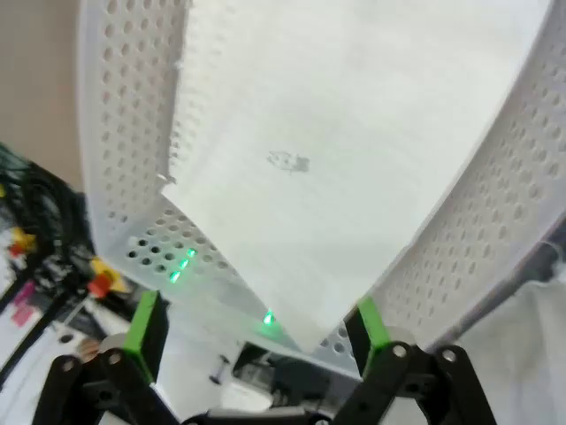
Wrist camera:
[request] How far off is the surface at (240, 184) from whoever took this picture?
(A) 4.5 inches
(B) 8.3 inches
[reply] B
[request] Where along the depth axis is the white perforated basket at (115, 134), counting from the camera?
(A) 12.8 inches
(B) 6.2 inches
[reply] B
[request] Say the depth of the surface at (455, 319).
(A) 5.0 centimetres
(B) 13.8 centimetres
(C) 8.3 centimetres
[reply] B
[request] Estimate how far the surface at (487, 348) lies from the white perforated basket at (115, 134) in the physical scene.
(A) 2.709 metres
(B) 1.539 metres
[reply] B
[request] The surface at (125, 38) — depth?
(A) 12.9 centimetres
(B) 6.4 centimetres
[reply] A
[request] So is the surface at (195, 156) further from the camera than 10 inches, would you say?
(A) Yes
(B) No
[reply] B
